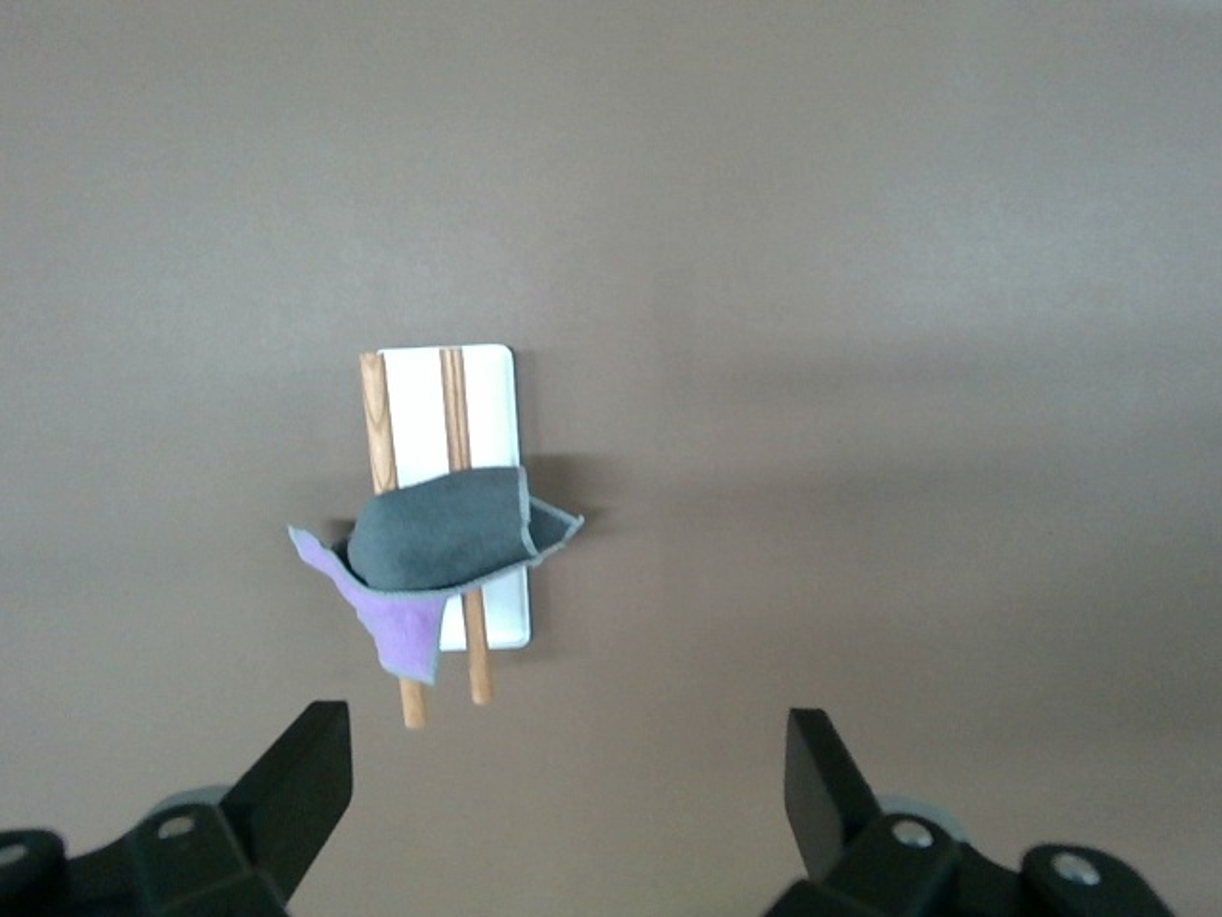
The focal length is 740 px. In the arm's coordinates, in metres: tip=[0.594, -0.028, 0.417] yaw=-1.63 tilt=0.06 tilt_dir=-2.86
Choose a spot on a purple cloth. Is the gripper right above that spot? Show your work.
Purple cloth: at (401, 621)
Going straight down, the gripper lands at: (594, 471)
Gap right in the picture ≈ -0.119 m
Gap up in the picture ≈ -0.073 m
Picture right, in the arm's axes = (cos(yaw), sin(yaw)) = (cos(-1.63), sin(-1.63)) = (-0.059, -0.998)
Picture up, in the arm's axes = (-sin(yaw), cos(yaw)) = (0.998, -0.059)
Move = gap right · picture right + gap up · picture up = -0.119 · (-0.059, -0.998) + (-0.073) · (0.998, -0.059) = (-0.066, 0.123) m
Goal = tip + move = (0.594, -0.028) + (-0.066, 0.123) = (0.528, 0.095) m
Distance to move = √((-0.066)² + 0.123²) = 0.140 m
Lined up (within 0.02 m)? 0.140 ≥ 0.02, so no
